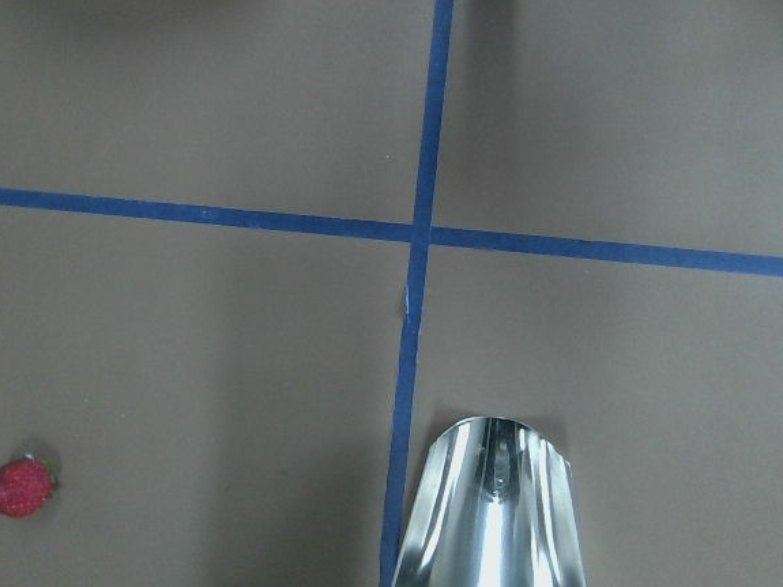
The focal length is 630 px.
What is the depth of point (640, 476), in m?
0.33
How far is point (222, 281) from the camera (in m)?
0.35
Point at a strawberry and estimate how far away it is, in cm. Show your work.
Location: (18, 488)
Opposite edges: (1, 467), (42, 507)
Size in pixels = √((42 - 1)² + (507 - 467)²) = 57 px
Physical size ≈ 3.1 cm
Distance = focal length · physical size / size in pixels = 630 · 3.1 / 57 = 34.3 cm
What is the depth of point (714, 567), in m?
0.32
